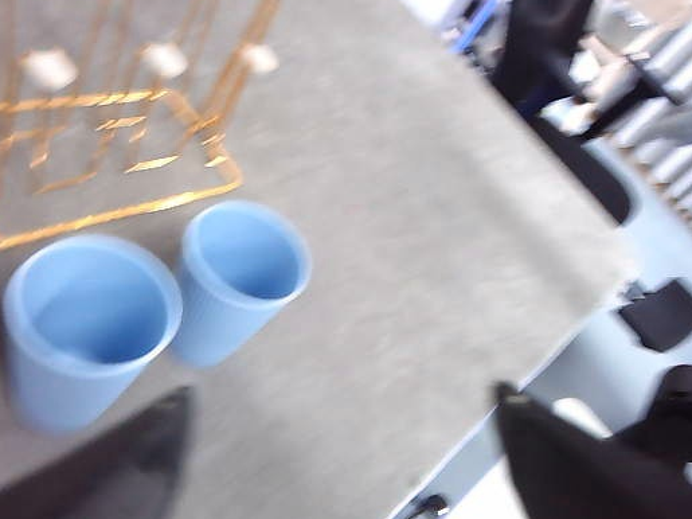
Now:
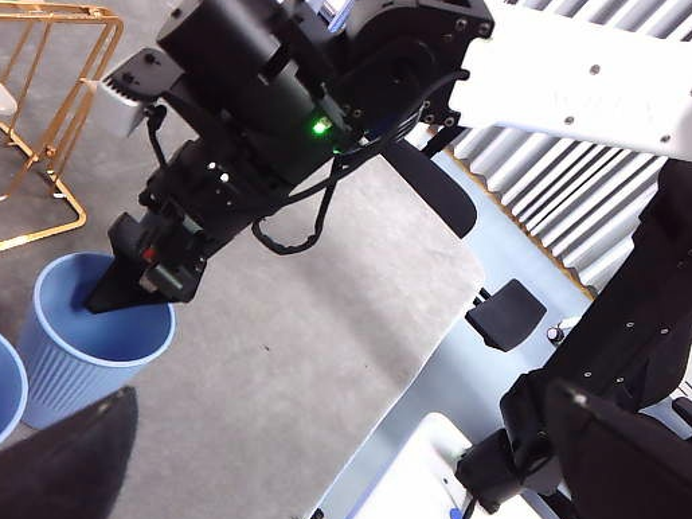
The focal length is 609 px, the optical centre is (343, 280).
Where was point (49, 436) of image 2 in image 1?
on the gripper
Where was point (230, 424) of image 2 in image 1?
[356, 381]
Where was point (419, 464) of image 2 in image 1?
hidden
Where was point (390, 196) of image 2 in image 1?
[538, 174]
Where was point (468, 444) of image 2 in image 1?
[607, 431]
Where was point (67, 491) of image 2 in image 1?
on the gripper
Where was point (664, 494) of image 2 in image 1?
on the gripper
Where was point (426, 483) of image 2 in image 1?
hidden
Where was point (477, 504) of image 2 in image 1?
hidden
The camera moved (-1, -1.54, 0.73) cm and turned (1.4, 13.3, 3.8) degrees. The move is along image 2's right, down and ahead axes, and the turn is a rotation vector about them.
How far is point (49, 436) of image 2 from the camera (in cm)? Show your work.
Same point in image 1: it moves with the camera, so can't triangulate
Depth by eye ≈ 10.5 cm
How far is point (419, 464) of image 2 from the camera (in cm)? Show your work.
Same point in image 1: hidden, so can't triangulate
Depth by eye ≈ 60.2 cm
